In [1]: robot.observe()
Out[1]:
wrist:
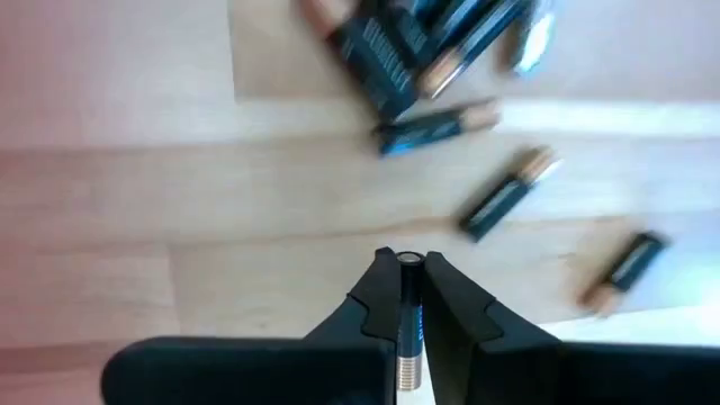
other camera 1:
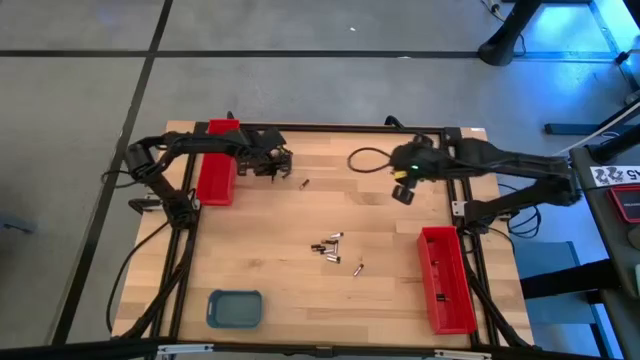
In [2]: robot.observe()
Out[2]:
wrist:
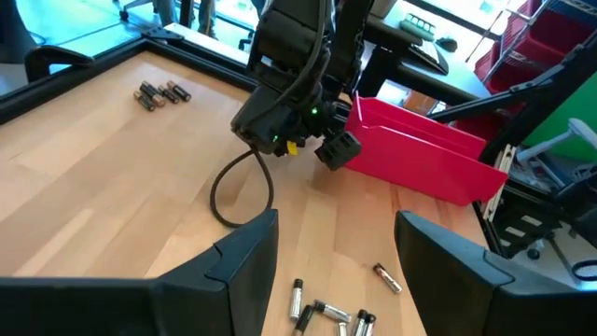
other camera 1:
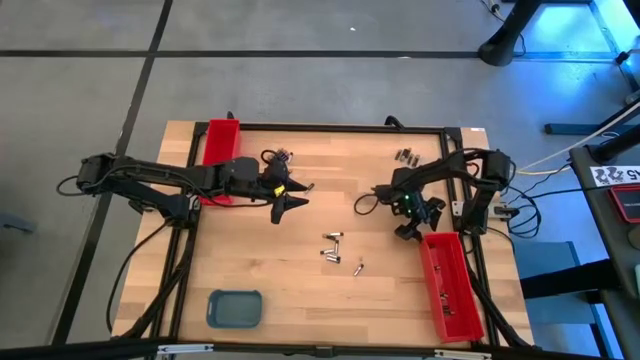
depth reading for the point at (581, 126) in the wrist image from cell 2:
162.0 cm
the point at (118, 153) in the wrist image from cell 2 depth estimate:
38.2 cm
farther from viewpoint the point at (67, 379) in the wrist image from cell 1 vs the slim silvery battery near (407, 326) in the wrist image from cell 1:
the point at (67, 379) in the wrist image from cell 1
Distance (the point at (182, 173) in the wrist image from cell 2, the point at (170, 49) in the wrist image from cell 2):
32.2 cm
